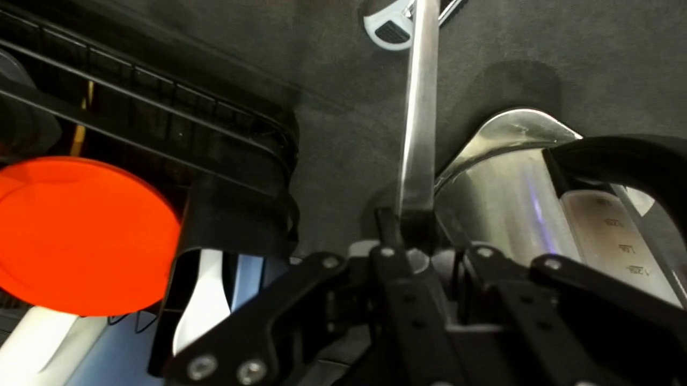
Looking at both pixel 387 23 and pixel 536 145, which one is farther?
pixel 536 145

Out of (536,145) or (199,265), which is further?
(536,145)

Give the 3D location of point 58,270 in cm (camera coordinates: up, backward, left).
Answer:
(-6.4, -32.5, 23.6)

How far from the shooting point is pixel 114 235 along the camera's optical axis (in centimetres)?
31.2

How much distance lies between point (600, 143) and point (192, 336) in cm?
24.8

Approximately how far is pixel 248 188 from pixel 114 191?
151 millimetres

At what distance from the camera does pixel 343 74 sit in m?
0.28

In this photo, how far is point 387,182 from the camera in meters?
0.34

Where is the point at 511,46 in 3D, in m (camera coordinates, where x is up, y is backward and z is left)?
(0.096, -0.259, -0.110)

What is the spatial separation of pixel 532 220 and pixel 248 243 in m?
0.18

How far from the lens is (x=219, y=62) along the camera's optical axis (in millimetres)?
288

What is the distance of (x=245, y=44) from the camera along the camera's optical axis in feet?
0.91

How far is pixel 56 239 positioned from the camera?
30.7 centimetres

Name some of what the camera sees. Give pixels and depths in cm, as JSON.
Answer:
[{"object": "silver utensil", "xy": [421, 107], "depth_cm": 16.2}]

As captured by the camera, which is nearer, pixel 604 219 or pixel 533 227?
pixel 604 219

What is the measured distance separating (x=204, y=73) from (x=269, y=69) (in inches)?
1.96

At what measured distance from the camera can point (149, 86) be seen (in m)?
0.25

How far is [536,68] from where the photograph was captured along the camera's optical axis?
10.48 inches
